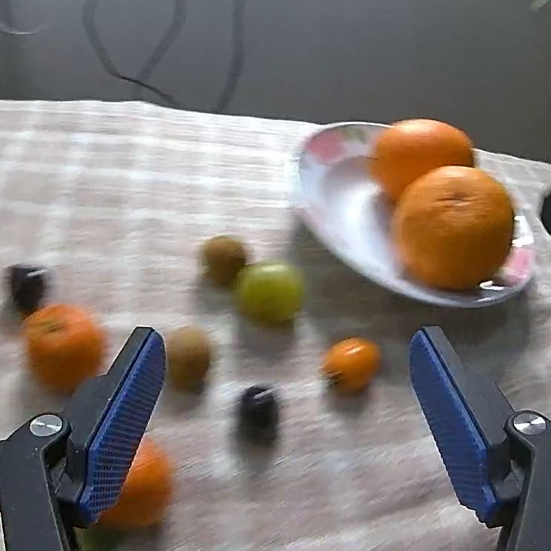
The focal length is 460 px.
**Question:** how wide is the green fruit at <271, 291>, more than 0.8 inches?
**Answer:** yes

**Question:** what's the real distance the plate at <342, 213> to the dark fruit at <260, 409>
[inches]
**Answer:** 6.1 inches

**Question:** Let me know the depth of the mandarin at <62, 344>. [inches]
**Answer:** 6.6 inches

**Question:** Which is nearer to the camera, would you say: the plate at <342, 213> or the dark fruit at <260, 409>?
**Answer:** the dark fruit

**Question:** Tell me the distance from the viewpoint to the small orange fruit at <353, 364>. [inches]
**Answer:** 8.0 inches

